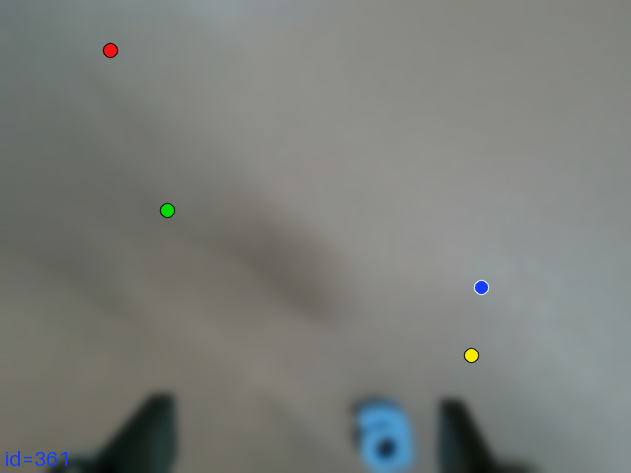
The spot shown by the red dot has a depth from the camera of 20 cm.
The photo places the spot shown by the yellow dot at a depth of 23 cm.
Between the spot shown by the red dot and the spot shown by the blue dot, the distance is 19 cm.
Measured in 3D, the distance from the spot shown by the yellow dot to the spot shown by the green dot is 15 cm.
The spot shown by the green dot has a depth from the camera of 21 cm.
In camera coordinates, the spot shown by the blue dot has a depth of 22 cm.
